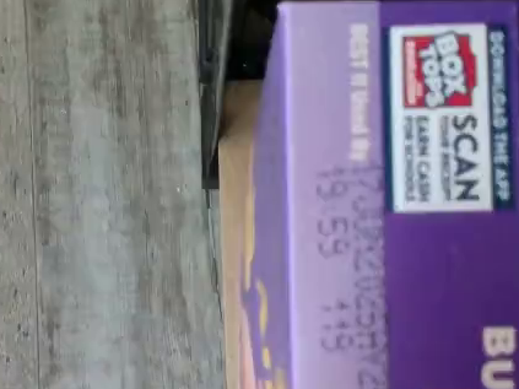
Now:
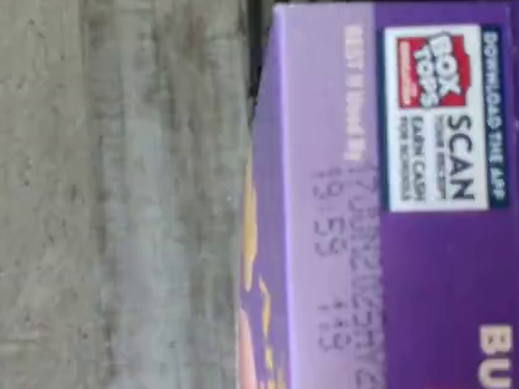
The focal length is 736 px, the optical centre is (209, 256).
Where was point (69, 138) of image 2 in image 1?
[10, 124]
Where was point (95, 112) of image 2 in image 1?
[38, 97]
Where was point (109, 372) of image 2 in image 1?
[51, 371]
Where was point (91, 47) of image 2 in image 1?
[35, 29]
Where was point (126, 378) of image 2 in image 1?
[69, 377]
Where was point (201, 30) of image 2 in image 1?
[151, 12]
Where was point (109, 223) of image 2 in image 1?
[52, 215]
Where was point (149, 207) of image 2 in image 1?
[94, 198]
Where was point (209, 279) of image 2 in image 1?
[157, 273]
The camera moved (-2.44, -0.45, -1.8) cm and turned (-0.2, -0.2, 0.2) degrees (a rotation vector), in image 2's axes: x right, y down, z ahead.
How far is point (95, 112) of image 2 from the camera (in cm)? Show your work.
Same point in image 1: (38, 97)
Lens distortion: small
Corrected for the turn = (38, 97) rotated by (0.2, 0.2, -0.2) degrees = (40, 95)
Parallax in x = 40 - 95 = -55 px
Pixels from centre = 40 - 209 = -169 px
Depth = (focal length × move right - pixels from centre × move ahead) / parallax = (736 × (-2.44) - (-169) × (-1.8)) / (-55) = (-1795.84 - 304.2) / (-55) = -2100.04 / (-55) = 38.2 cm
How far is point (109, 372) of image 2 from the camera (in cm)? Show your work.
Same point in image 1: (51, 371)
Lens distortion: small
Corrected for the turn = (51, 371) rotated by (0.2, 0.2, -0.2) degrees = (54, 369)
Parallax in x = 54 - 109 = -55 px
Pixels from centre = 54 - 209 = -155 px
Depth = (focal length × move right - pixels from centre × move ahead) / parallax = (736 × (-2.44) - (-155) × (-1.8)) / (-55) = (-1795.84 - 279) / (-55) = -2074.84 / (-55) = 37.7 cm
